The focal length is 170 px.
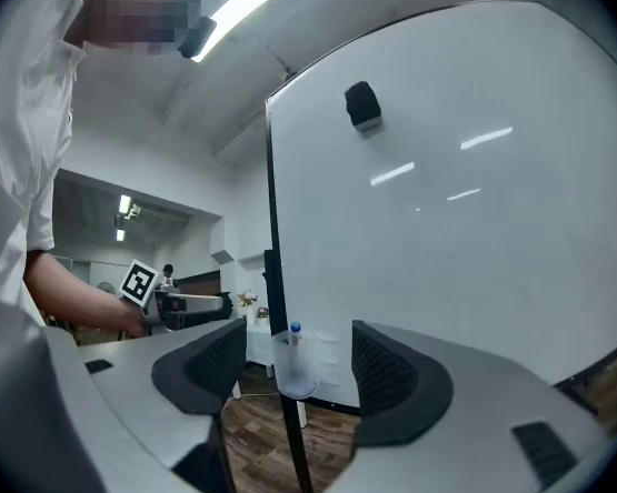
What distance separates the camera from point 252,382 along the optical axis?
5.372 ft

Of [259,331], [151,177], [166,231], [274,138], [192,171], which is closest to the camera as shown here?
[274,138]

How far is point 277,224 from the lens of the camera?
0.367 m

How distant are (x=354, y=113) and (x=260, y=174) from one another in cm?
225.4

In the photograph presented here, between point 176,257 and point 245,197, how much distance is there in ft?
9.472

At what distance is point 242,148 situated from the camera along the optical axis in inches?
88.86

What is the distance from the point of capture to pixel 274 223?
14.73 inches

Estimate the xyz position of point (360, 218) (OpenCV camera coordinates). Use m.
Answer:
(0.085, -0.045, 0.264)

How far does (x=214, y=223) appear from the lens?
235.6cm

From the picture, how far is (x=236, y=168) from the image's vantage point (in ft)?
8.449

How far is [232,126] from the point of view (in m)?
1.958

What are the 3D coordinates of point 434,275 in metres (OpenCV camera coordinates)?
(0.168, 0.040, 0.197)

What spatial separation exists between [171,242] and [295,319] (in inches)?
204.06

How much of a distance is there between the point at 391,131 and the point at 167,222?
5391 millimetres

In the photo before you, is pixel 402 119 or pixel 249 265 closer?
pixel 402 119

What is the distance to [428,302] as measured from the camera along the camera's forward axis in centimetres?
19.6

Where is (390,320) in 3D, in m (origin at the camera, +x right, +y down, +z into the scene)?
(0.119, 0.106, 0.221)

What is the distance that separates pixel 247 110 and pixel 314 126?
230.2 centimetres

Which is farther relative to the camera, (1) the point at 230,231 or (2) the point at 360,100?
(1) the point at 230,231

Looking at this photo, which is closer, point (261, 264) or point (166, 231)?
point (261, 264)

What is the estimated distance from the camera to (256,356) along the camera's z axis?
112.5 cm

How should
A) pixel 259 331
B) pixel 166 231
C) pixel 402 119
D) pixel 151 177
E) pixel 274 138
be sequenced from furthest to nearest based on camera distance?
1. pixel 166 231
2. pixel 151 177
3. pixel 259 331
4. pixel 274 138
5. pixel 402 119

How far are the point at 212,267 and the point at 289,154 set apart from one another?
280.6cm
